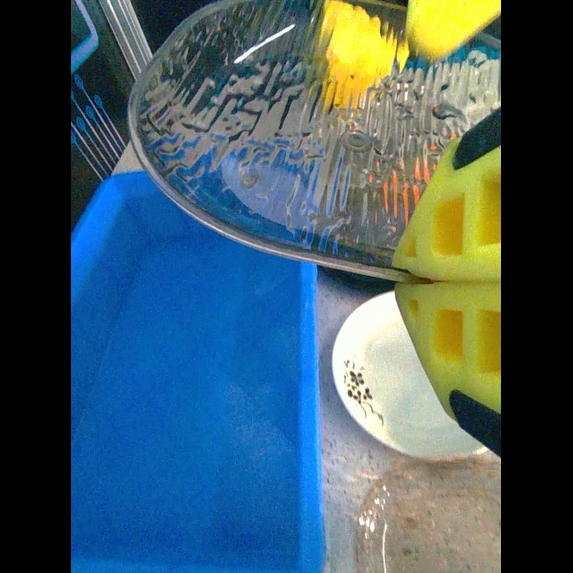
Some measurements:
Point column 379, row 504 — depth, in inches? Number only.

9.9

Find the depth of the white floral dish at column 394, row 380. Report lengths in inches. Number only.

11.9

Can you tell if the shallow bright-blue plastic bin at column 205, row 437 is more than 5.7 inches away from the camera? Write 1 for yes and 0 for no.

1

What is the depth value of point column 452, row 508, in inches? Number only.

9.6

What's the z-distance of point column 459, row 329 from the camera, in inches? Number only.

2.8

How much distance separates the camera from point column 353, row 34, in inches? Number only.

7.2

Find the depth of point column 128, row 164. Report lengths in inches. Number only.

23.9

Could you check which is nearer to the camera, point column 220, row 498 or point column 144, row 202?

point column 220, row 498

